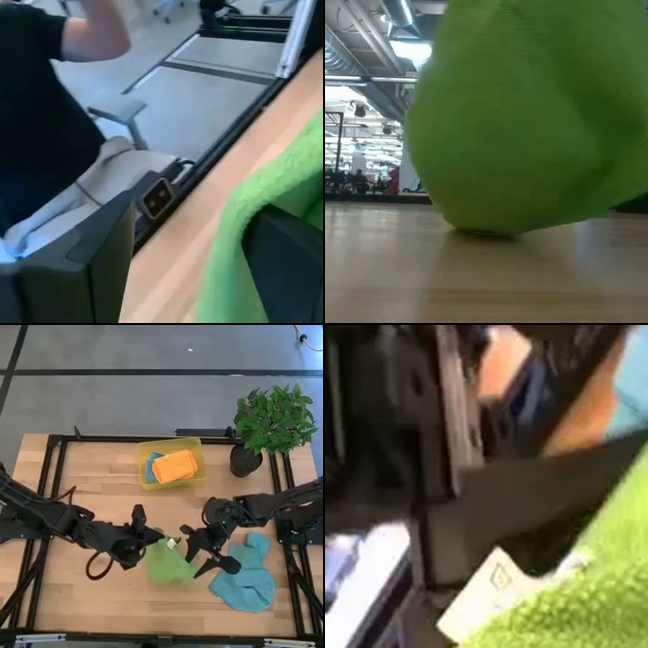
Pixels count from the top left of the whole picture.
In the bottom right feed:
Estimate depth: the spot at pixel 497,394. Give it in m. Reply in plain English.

The range from the camera to the spot at pixel 497,394 is 0.665 metres.

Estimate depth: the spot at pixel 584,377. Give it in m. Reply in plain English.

Measured from the camera, the spot at pixel 584,377 is 0.604 metres away.

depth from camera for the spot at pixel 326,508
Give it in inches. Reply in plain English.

In camera coordinates, the spot at pixel 326,508 has a depth of 8.5 inches.

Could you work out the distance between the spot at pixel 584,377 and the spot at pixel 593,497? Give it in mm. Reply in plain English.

Going straight from the spot at pixel 584,377 to the spot at pixel 593,497 covers 423 millimetres.

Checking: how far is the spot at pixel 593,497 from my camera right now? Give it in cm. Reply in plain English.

The camera is separated from the spot at pixel 593,497 by 19.3 centimetres.

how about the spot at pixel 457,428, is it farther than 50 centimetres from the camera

no

